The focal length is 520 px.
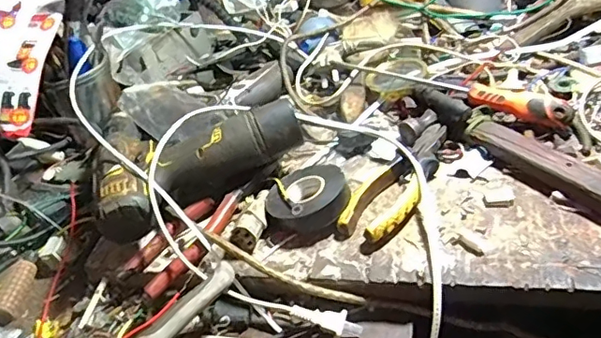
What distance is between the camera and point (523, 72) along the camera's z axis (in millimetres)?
583

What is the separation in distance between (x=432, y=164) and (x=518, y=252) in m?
0.109

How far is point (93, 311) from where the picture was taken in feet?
1.465

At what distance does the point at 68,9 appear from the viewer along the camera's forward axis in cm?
59.0

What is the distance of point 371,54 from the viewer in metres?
0.624

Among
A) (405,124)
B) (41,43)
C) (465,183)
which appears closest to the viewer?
(465,183)

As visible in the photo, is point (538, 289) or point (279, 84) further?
point (279, 84)

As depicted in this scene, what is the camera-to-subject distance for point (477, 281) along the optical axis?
0.383 m

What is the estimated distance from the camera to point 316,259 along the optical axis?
1.391 ft

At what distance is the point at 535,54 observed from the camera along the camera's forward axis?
618 millimetres

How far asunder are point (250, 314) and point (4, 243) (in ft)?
0.863

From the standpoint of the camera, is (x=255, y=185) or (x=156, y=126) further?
(x=156, y=126)

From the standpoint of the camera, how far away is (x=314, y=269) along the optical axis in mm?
417

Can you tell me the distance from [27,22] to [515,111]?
532 mm

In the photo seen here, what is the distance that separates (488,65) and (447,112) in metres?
0.120

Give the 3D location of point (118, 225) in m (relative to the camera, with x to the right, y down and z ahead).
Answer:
(-0.150, 0.046, 0.432)

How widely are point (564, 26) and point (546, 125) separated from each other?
197 millimetres

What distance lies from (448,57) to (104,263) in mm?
440

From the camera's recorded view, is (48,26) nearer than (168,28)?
Yes

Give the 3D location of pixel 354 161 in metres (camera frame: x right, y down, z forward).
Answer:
(0.053, -0.007, 0.518)

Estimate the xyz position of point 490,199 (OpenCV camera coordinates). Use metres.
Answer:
(0.160, 0.026, 0.443)

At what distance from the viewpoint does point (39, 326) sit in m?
0.447

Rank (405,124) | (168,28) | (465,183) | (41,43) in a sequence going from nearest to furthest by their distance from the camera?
(465,183)
(405,124)
(41,43)
(168,28)
